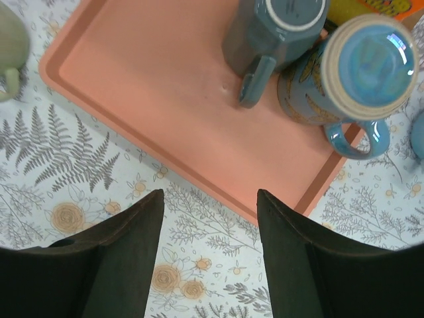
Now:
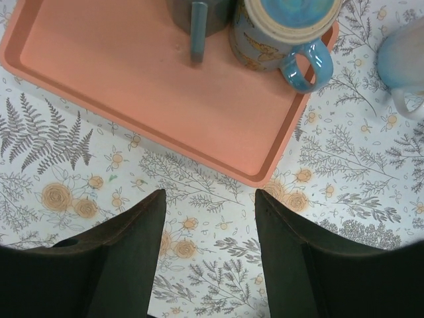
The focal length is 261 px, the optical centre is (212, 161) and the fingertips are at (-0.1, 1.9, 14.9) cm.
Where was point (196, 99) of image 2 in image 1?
[233, 140]
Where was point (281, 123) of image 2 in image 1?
[313, 177]
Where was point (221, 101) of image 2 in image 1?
[258, 147]
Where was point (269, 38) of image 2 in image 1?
[338, 110]
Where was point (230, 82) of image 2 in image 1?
[270, 129]
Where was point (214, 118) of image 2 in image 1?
[248, 163]
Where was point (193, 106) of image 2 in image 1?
[229, 147]
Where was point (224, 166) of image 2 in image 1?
[246, 211]
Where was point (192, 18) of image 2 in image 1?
[258, 69]
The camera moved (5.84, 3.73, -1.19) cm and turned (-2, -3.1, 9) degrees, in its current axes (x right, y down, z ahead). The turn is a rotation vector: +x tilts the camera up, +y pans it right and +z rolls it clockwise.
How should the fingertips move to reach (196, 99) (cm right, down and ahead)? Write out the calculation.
Same point in image 1: (233, 140)
Lens distortion: small
Without the rotation = (233, 140) rotated by (2, 3.1, -9) degrees = (243, 127)
Disparity in x = 243 − 196 = 47 px
Pixels from centre = 243 − 212 = 31 px
Depth = (focal length × move right − pixels from centre × move ahead) ÷ disparity = (261 × 5.84 − 31 × (-1.19)) ÷ 47 = (1524.24 − (-36.89)) ÷ 47 = 1561.13 ÷ 47 = 33.2 cm
Right of the camera = (x − centre x) × depth ÷ focal length = (196 − 212) × 33.2 ÷ 261 = -2.0 cm
Down from the camera = (y − centre y) × depth ÷ focal length = (99 − 161) × 33.2 ÷ 261 = -7.9 cm
From the fingertips = (right, down, depth) − fingertips = (-2.0, -7.9, 33.2) − (-0.1, 1.9, 14.9) = (-1.9, -9.8, 18.3) cm
Is that point where the fingertips would close? no
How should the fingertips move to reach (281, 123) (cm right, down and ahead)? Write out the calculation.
Same point in image 1: (313, 177)
Lens distortion: small
Without the rotation = (313, 177) rotated by (2, 3.1, -9) degrees = (330, 151)
Disparity in x = 330 − 281 = 49 px
Pixels from centre = 330 − 212 = 118 px
Depth = (focal length × move right − pixels from centre × move ahead) ÷ disparity = (261 × 5.84 − 118 × (-1.19)) ÷ 49 = (1524.24 − (-140.42)) ÷ 49 = 1664.66 ÷ 49 = 34.0 cm
Right of the camera = (x − centre x) × depth ÷ focal length = (281 − 212) × 34.0 ÷ 261 = 9.0 cm
Down from the camera = (y − centre y) × depth ÷ focal length = (123 − 161) × 34.0 ÷ 261 = -5.0 cm
From the fingertips = (right, down, depth) − fingertips = (9.0, -5.0, 34.0) − (-0.1, 1.9, 14.9) = (9.1, -6.9, 19.1) cm
Is that point where the fingertips would close? no
